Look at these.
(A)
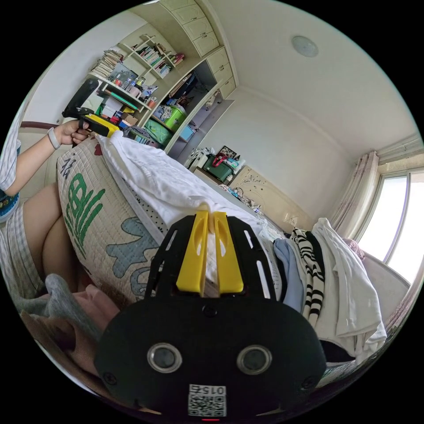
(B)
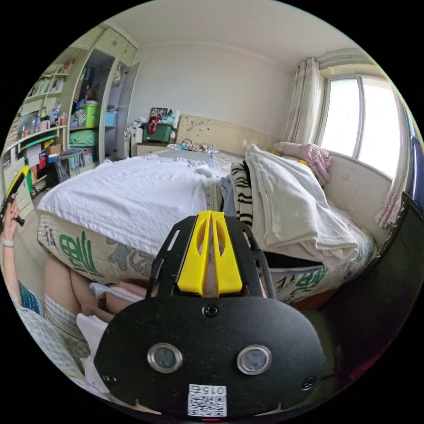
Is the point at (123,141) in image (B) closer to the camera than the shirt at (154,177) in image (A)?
no
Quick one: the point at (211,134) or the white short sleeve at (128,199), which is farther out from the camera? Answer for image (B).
the point at (211,134)
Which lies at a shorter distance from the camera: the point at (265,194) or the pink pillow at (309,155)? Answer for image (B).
the point at (265,194)
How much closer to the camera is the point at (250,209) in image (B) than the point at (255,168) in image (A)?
2204 millimetres
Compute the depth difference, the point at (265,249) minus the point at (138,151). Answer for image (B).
-1599 millimetres
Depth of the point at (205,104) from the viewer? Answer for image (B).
1934 millimetres
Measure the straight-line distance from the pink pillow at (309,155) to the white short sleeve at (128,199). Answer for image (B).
1704 millimetres
